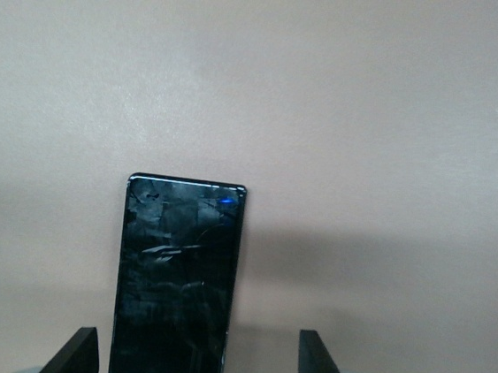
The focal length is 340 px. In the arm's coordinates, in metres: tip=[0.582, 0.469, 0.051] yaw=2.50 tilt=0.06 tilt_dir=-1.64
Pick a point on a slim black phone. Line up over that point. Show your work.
Slim black phone: pixel (176, 296)
Where the gripper would land: (207, 306)
Gap right in the picture ≈ -0.018 m
Gap up in the picture ≈ 0.006 m
Picture right, in the arm's axes = (cos(yaw), sin(yaw)) = (cos(2.50), sin(2.50)) = (-0.801, 0.598)
Picture up, in the arm's axes = (-sin(yaw), cos(yaw)) = (-0.598, -0.801)
Move = gap right × picture right + gap up × picture up = -0.018 × (-0.801, 0.598) + 0.006 × (-0.598, -0.801) = (0.011, -0.016) m
Target = tip + move = (0.582, 0.469) + (0.011, -0.016) = (0.593, 0.453) m
Length of the move = √(0.011² + (-0.016)²) = 0.019 m
Lined up already (within 0.02 m)? 0.019 < 0.02, so yes
